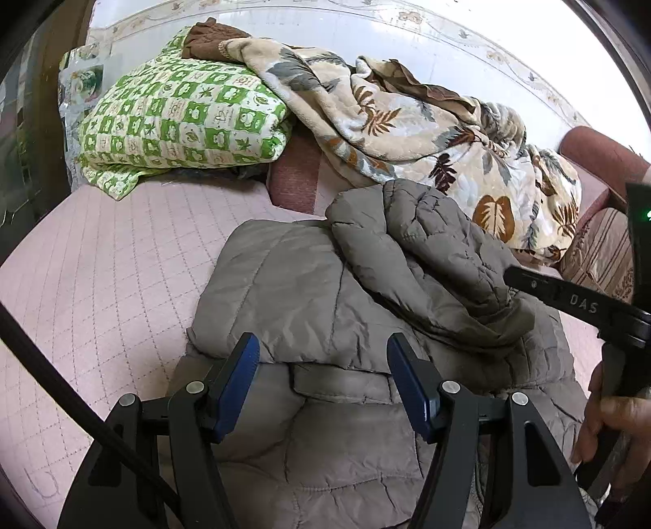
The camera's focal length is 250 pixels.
1. Compute the depth of the spot at pixel <389, 79> in camera coordinates.
Options: 73.4 inches | 17.7 inches | 36.0 inches
17.7 inches
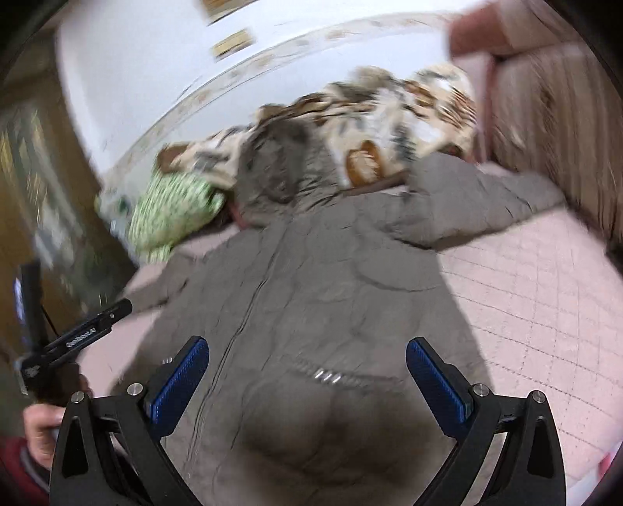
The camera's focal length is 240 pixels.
2. Compute the depth of the spot at pixel <250, 191> in camera coordinates.
Options: 16.1 inches | 32.4 inches | 11.3 inches | 22.8 inches
22.8 inches
